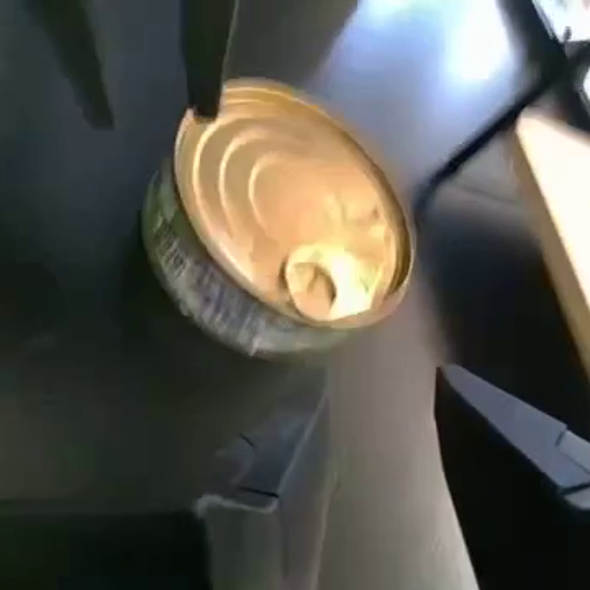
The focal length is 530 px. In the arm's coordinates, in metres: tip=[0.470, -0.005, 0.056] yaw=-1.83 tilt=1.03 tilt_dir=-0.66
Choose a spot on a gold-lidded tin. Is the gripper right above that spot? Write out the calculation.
Gold-lidded tin: pixel (277, 226)
Going straight down, the gripper lands at: (257, 456)
Offset right in the picture ≈ -0.014 m (as if seen from straight overhead; perspective puts the point's pixel right of the landing spot)
Offset up in the picture ≈ 0.057 m
Picture right, in the arm's axes = (cos(yaw), sin(yaw)) = (cos(-1.83), sin(-1.83)) = (-0.256, -0.967)
Picture up, in the arm's axes = (-sin(yaw), cos(yaw)) = (0.967, -0.256)
Move = offset right × picture right + offset up × picture up = -0.014 × (-0.256, -0.967) + 0.057 × (0.967, -0.256) = (0.059, -0.001) m
New position = tip + move = (0.470, -0.005) + (0.059, -0.001) = (0.529, -0.006) m
Distance to move = √(0.059² + (-0.001)²) = 0.059 m
Lined up (within 0.02 m)? 0.059 ≥ 0.02, so no
